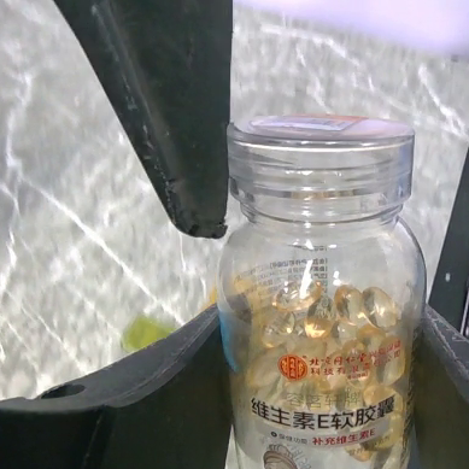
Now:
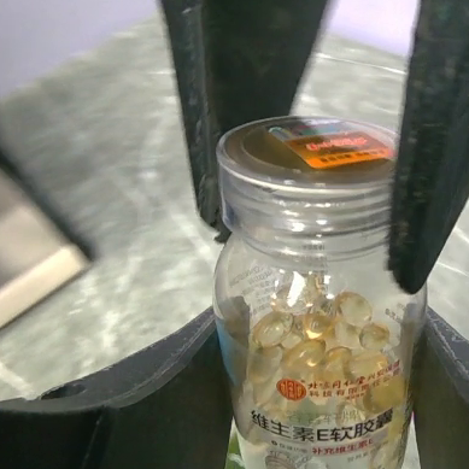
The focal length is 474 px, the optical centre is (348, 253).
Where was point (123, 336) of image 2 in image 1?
[12, 339]
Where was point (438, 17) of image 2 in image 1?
moved
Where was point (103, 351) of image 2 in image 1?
out of view
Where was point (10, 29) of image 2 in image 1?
out of view
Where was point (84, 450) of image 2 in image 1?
on the gripper
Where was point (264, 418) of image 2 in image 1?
moved
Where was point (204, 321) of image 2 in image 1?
on the gripper
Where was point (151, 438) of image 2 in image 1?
on the gripper
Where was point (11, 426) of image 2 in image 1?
on the gripper
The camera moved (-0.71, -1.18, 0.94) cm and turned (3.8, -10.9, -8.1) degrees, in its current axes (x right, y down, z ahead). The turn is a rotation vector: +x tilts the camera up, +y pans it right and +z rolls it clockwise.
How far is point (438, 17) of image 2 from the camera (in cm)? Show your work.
In image 1: it moved, so can't triangulate
Estimated depth ≈ 6.5 cm
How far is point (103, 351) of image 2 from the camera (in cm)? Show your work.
In image 1: out of view, so can't triangulate
Estimated depth ≈ 39.5 cm
